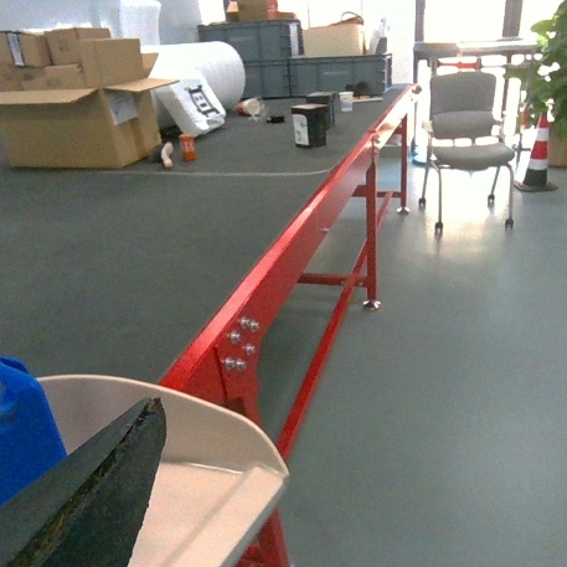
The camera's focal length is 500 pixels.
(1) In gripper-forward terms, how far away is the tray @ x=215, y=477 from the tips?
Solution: 11.0 centimetres.
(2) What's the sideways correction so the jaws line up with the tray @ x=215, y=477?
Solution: 6.8 centimetres left.
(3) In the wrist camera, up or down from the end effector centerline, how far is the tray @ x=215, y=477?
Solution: 14.5 centimetres down.
